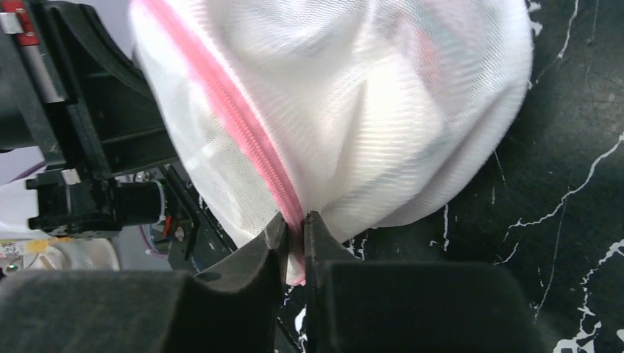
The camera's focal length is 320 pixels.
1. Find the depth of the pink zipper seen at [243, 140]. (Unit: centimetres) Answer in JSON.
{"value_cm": 10.9}
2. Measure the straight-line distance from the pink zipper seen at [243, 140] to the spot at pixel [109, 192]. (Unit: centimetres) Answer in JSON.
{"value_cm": 36.8}
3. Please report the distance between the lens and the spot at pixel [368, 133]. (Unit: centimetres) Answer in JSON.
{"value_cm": 13.0}
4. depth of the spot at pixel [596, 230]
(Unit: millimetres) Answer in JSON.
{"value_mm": 137}
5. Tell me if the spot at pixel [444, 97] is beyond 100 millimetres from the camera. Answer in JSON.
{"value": true}
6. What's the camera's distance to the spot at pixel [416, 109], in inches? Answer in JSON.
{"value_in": 4.9}
